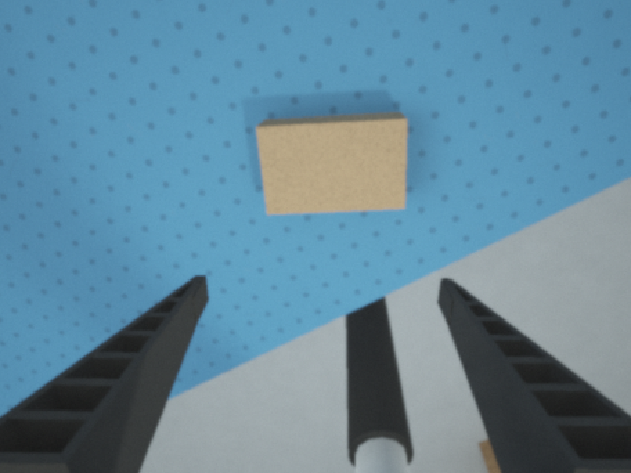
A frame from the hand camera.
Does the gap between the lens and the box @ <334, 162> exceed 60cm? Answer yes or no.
no
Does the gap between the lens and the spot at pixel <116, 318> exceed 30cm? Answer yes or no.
yes
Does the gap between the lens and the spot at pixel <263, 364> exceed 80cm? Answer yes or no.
yes
